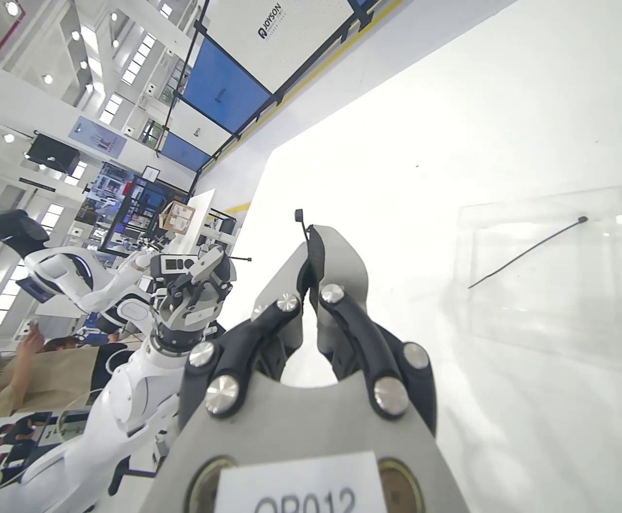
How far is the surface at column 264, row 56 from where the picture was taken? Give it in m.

Around 2.4 m.

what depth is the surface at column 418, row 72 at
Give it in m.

Around 0.4 m.

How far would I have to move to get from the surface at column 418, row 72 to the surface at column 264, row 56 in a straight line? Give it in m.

Around 2.8 m.

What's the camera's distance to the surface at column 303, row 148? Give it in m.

Around 0.6 m.

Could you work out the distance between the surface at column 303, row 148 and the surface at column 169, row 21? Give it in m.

Around 5.3 m.

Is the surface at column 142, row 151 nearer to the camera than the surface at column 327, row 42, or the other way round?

The surface at column 327, row 42.

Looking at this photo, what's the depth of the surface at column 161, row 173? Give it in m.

Around 4.4 m.

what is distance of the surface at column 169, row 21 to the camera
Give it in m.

Around 3.7 m.

